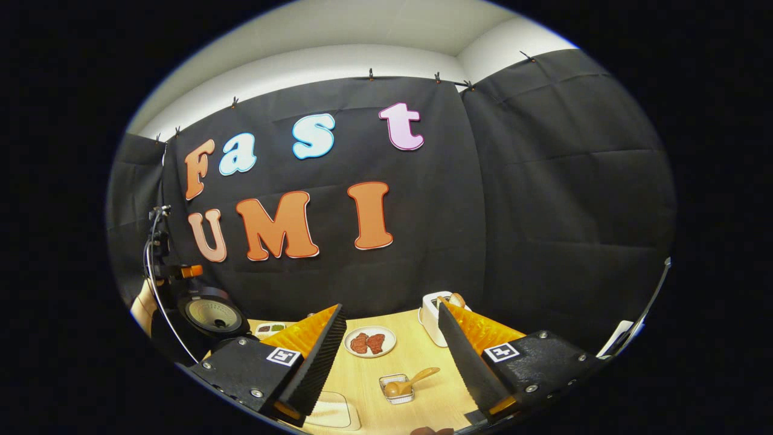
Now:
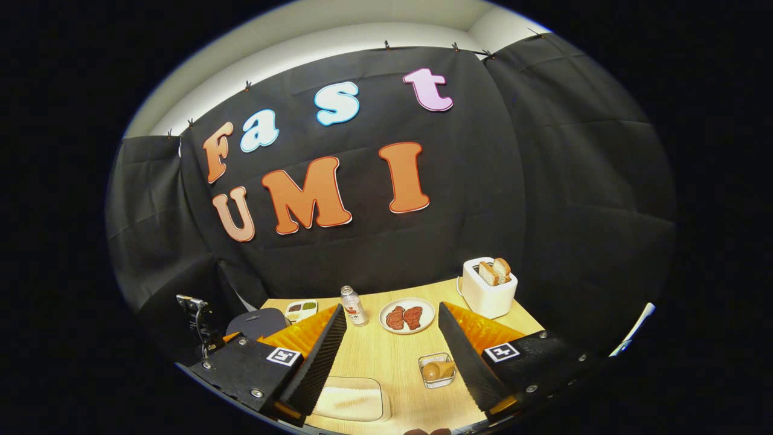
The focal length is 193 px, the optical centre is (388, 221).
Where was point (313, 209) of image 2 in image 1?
[282, 240]
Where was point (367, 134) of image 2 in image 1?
[338, 171]
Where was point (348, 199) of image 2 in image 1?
[316, 233]
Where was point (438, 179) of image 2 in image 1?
[402, 218]
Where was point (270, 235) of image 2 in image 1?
[241, 260]
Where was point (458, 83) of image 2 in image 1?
[432, 120]
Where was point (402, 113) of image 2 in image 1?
[374, 151]
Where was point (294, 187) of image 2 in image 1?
[266, 217]
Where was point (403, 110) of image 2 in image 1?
[375, 148]
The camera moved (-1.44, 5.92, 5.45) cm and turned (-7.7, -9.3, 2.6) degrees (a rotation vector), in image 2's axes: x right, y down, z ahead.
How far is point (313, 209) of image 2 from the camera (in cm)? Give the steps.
Match in image 1: (282, 240)
Lens distortion: too large to triangulate
Estimated depth ~ 75.5 cm
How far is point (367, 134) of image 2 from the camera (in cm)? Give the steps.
Match in image 1: (338, 171)
Lens distortion: too large to triangulate
Estimated depth ~ 68.7 cm
